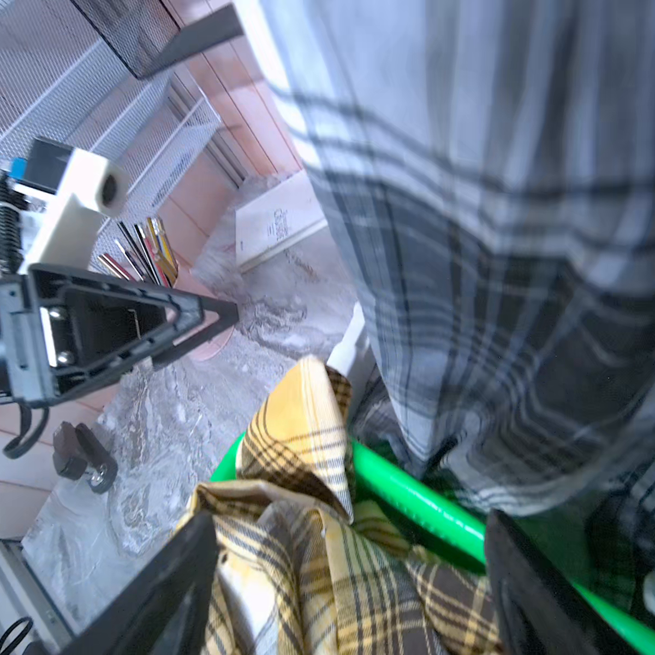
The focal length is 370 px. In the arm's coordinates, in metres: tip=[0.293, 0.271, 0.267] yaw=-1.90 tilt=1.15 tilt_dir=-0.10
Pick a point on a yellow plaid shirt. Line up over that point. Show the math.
Yellow plaid shirt: at (303, 432)
Going straight down, the gripper lands at: (470, 575)
Gap right in the picture ≈ -0.103 m
Gap up in the picture ≈ 0.084 m
Picture right, in the arm's axes = (cos(yaw), sin(yaw)) = (cos(-1.90), sin(-1.90)) = (-0.323, -0.946)
Picture up, in the arm's axes = (-sin(yaw), cos(yaw)) = (0.946, -0.323)
Move = gap right * picture right + gap up * picture up = -0.103 * (-0.323, -0.946) + 0.084 * (0.946, -0.323) = (0.113, 0.070) m
Goal = tip + move = (0.293, 0.271) + (0.113, 0.070) = (0.406, 0.341) m
Length of the move = sqrt(0.113^2 + 0.070^2) = 0.133 m
Lined up already (within 0.02 m)? 0.133 >= 0.02, so no
